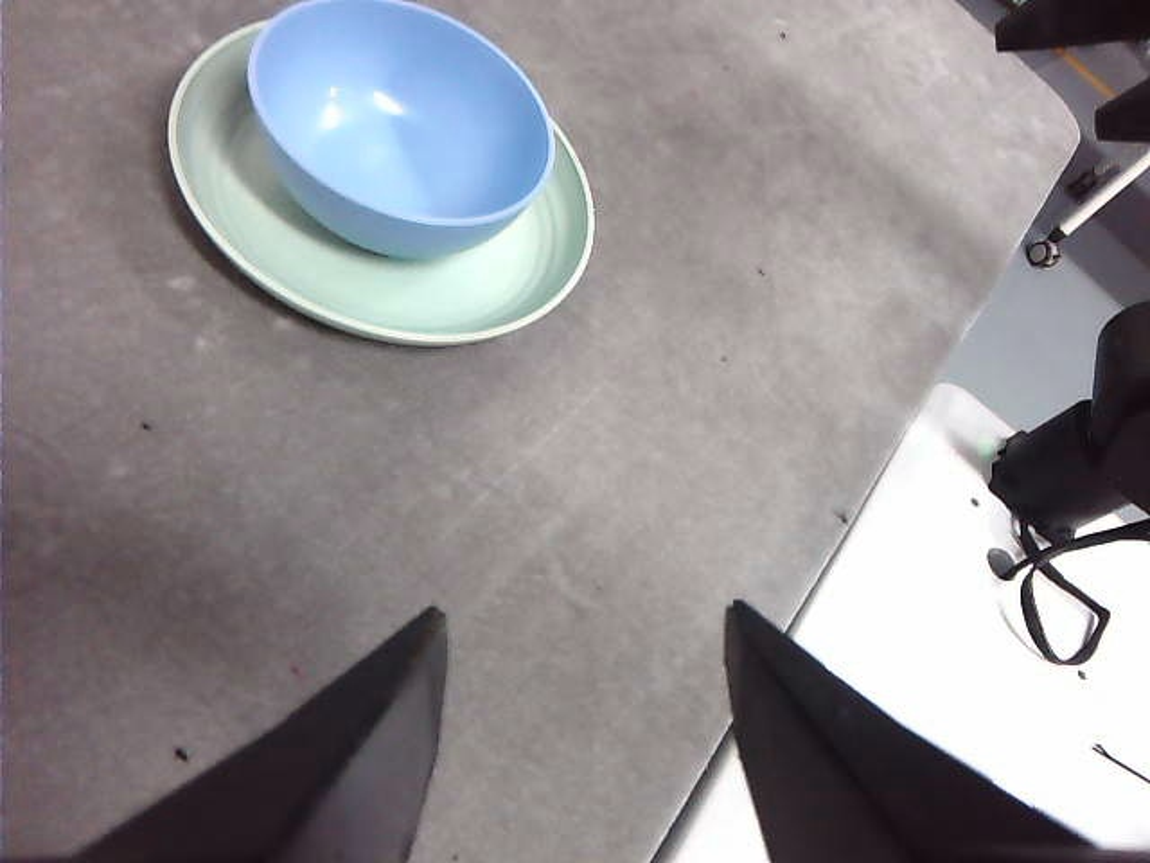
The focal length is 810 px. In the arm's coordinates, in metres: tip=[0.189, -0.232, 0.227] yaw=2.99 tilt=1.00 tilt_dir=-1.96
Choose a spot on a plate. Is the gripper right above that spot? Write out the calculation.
Plate: at (523, 270)
Going straight down, the gripper lands at: (394, 835)
Gap right in the picture ≈ 0.029 m
Gap up in the picture ≈ 0.262 m
Picture right, in the arm's axes = (cos(yaw), sin(yaw)) = (cos(2.99), sin(2.99)) = (-0.989, 0.151)
Picture up, in the arm's axes = (-sin(yaw), cos(yaw)) = (-0.151, -0.989)
Move = gap right × picture right + gap up × picture up = 0.029 × (-0.989, 0.151) + 0.262 × (-0.151, -0.989) = (-0.068, -0.255) m
Target = tip + move = (0.189, -0.232) + (-0.068, -0.255) = (0.121, -0.487) m
Length of the move = √((-0.068)² + (-0.255)²) = 0.264 m
Lined up (within 0.02 m)? 0.264 ≥ 0.02, so no
